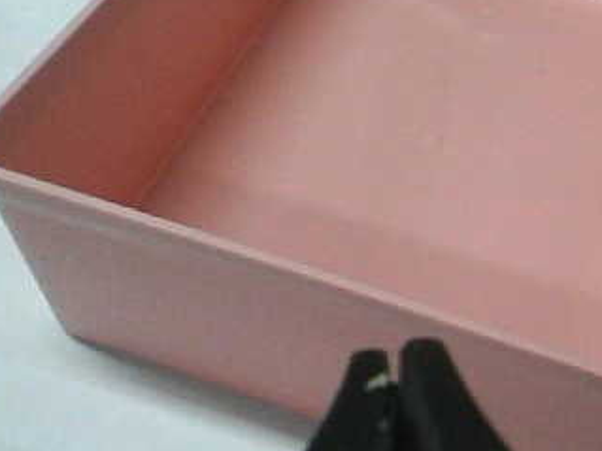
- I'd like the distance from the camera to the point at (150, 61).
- Roughly 0.379 m.
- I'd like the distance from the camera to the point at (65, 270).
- Roughly 0.323 m.
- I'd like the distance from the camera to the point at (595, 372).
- Roughly 0.248 m.
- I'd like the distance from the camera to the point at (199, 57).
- Roughly 0.422 m.
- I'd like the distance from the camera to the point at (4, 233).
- Roughly 0.399 m.
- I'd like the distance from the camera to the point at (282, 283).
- Roughly 0.275 m.
